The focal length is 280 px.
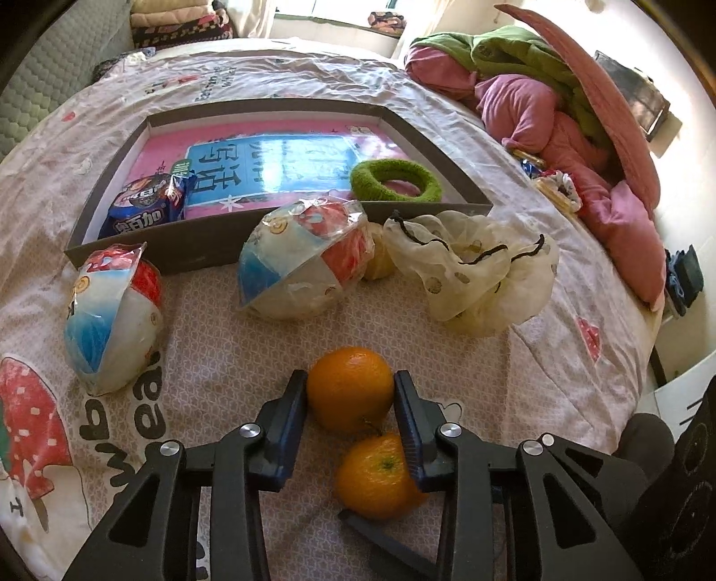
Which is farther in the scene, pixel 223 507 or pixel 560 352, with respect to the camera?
pixel 560 352

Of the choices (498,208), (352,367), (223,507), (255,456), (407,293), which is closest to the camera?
(223,507)

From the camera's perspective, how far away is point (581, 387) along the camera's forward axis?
0.164 meters

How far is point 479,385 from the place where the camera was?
14.3 cm

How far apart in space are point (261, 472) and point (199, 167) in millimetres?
235

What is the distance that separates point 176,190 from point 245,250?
0.084m

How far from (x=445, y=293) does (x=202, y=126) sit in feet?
1.029

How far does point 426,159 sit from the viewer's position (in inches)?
10.06

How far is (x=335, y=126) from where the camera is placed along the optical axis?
0.921 ft

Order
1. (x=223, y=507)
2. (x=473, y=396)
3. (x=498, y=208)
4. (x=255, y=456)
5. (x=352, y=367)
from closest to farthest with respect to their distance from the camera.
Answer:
(x=223, y=507) < (x=255, y=456) < (x=352, y=367) < (x=473, y=396) < (x=498, y=208)

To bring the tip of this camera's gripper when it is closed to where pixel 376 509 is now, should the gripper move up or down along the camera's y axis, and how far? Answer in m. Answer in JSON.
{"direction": "down", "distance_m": 0.041}

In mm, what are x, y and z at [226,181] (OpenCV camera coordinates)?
(-100, -98, 184)

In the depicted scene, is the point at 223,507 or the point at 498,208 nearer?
the point at 223,507

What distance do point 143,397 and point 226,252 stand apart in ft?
0.293

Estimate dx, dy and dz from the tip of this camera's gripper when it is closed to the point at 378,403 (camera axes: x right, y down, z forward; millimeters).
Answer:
(10, 3, -27)

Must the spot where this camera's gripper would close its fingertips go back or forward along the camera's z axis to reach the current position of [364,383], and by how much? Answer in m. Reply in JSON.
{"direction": "back", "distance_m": 0.028}

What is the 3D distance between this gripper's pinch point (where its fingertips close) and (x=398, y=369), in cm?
2.4

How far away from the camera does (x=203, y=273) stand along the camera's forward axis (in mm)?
140

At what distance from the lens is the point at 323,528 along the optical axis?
9.1 centimetres

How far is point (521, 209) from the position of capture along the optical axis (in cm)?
29.4

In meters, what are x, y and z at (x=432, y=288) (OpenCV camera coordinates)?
(0.037, -0.009, 0.126)

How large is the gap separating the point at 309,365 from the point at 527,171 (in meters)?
0.579

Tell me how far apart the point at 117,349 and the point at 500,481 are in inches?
5.51

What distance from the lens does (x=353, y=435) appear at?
116 mm

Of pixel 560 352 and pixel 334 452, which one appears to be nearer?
pixel 334 452

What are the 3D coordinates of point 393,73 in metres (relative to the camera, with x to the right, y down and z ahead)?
(0.113, -0.670, 0.574)

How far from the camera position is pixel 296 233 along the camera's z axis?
0.105 m
